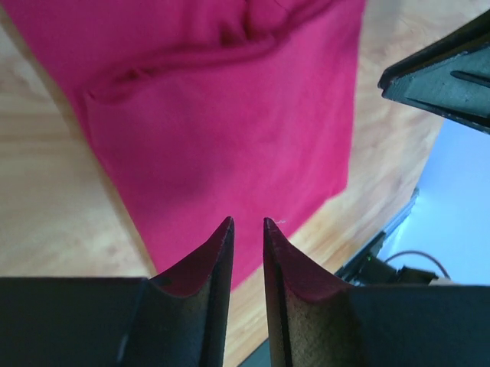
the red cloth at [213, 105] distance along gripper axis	1.8 inches
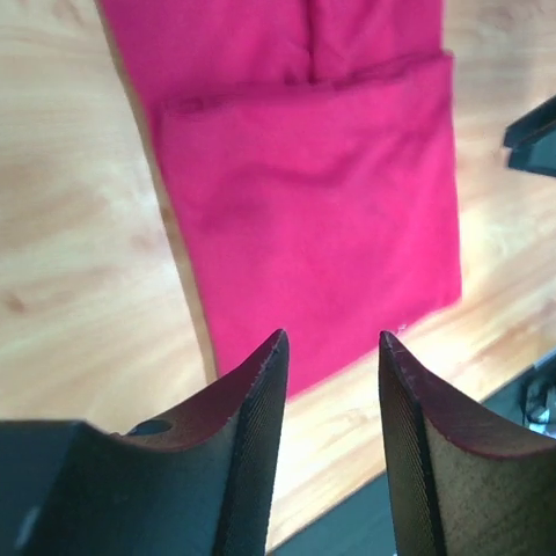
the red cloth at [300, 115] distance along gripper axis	5.5 inches
